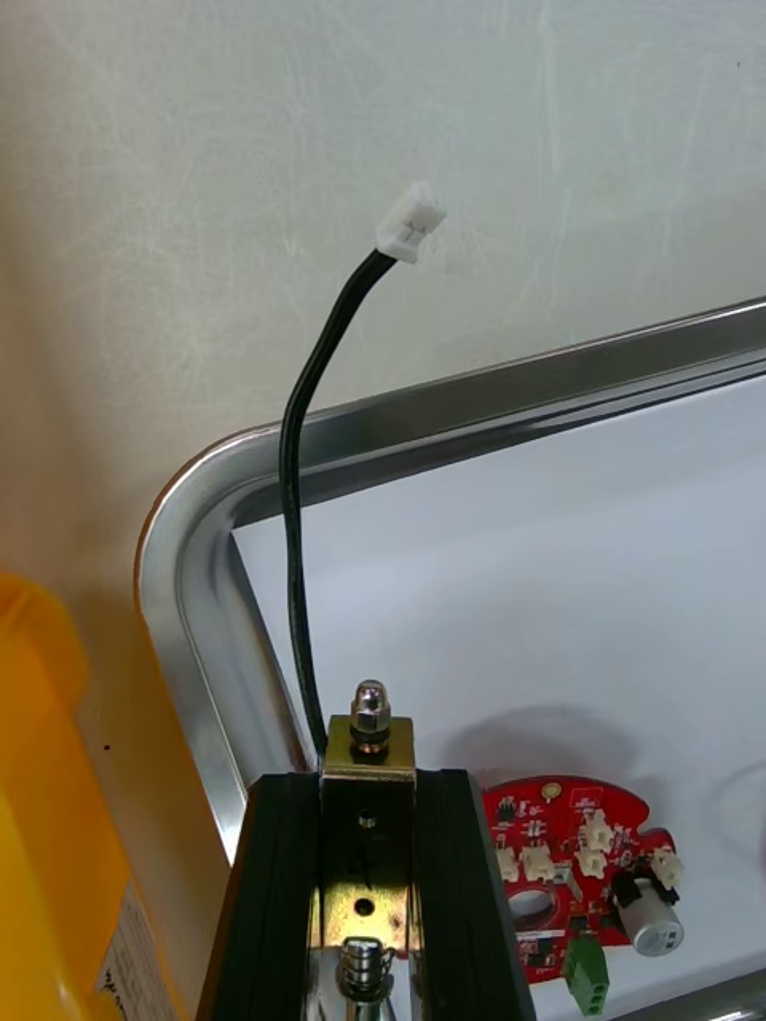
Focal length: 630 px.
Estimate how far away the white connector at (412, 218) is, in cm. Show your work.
True size ≈ 2.0 cm
Opposite edges: (389, 255), (432, 190)
Apparent size = √((432 − 389)² + (255 − 190)²) = 78 px
Distance from the camera = focal length × true size / apparent size = 630 × 2.0 / 78 = 16.2 cm
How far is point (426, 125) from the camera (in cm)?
16.3
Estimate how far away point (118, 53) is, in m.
0.153
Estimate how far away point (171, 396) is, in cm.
17.0
